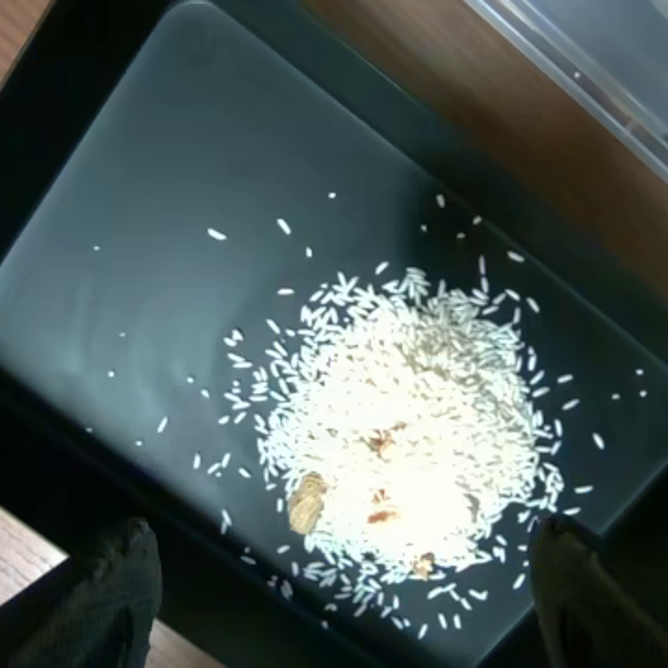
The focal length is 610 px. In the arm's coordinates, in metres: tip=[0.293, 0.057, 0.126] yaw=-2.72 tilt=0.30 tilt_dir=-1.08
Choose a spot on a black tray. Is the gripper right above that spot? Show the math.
Black tray: pixel (26, 360)
Spot straight below the gripper: (344, 372)
Gap right in the picture ≈ -0.123 m
Gap up in the picture ≈ 0.002 m
Picture right, in the arm's axes = (cos(yaw), sin(yaw)) = (cos(-2.72), sin(-2.72)) = (-0.912, -0.409)
Picture up, in the arm's axes = (-sin(yaw), cos(yaw)) = (0.409, -0.912)
Move = gap right × picture right + gap up × picture up = -0.123 × (-0.912, -0.409) + 0.002 × (0.409, -0.912) = (0.113, 0.048) m
Target = tip + move = (0.293, 0.057) + (0.113, 0.048) = (0.406, 0.105) m
Distance to move = √(0.113² + 0.048²) = 0.123 m
Lined up (within 0.02 m)? 0.123 ≥ 0.02, so no
